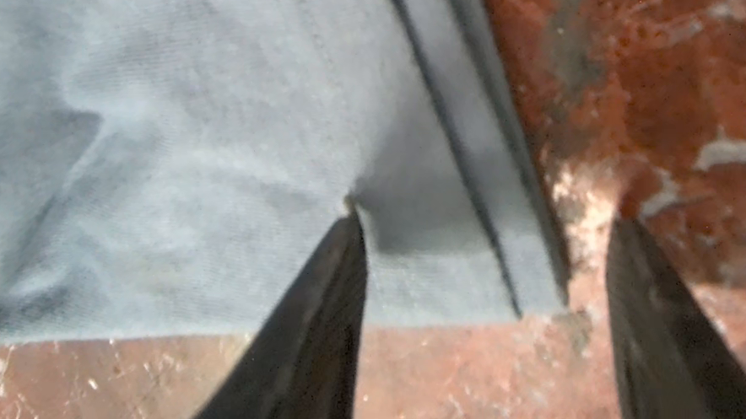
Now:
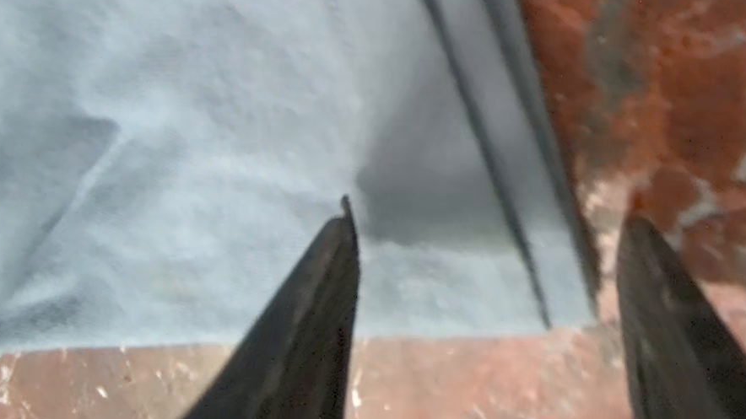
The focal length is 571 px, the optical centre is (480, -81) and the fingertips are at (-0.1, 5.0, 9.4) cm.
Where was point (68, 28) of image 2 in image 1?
[49, 25]
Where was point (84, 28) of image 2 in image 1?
[64, 25]
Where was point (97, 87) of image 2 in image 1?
[79, 82]
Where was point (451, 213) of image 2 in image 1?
[421, 201]
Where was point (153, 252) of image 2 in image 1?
[135, 243]
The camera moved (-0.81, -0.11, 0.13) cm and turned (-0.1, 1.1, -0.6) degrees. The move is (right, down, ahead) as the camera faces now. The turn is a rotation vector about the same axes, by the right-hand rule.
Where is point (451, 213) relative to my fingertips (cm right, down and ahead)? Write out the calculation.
Match in image 1: (421, 201)
Lens distortion: small
Without the rotation = (421, 201) rotated by (0.1, -1.1, 0.6) degrees = (407, 200)
Shift in x = 407 - 451 = -44 px
Pixels from centre = 407 - 480 = -73 px
Depth = (focal length * move right - pixels from centre * move ahead) / shift = (571 * (-0.81) - (-73) * 0.13) / (-44) = (-462.51 - (-9.49)) / (-44) = -453.02 / (-44) = 10.3 cm
Right of the camera ≈ -0.5 cm
Down from the camera ≈ 5.0 cm
Offset = (right, down, depth) - fingertips = (-0.5, 5.0, 10.3) - (-0.1, 5.0, 9.4) = (-0.4, 0.0, 0.9) cm
Between the fingers? maybe
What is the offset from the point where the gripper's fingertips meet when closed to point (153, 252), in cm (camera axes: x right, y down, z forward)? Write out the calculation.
Match in image 1: (135, 243)
Lens distortion: small
Without the rotation = (135, 243) rotated by (0.1, -1.1, 0.6) degrees = (117, 242)
Shift in x = 117 - 153 = -36 px
Pixels from centre = 117 - 480 = -363 px
Depth = (focal length * move right - pixels from centre * move ahead) / shift = (571 * (-0.81) - (-363) * 0.13) / (-36) = (-462.51 - (-47.19)) / (-36) = -415.32 / (-36) = 11.5 cm
Right of the camera ≈ -6.6 cm
Down from the camera ≈ 6.2 cm
Offset = (right, down, depth) - fingertips = (-6.6, 6.2, 11.5) - (-0.1, 5.0, 9.4) = (-6.5, 1.2, 2.1) cm
Between the fingers? no
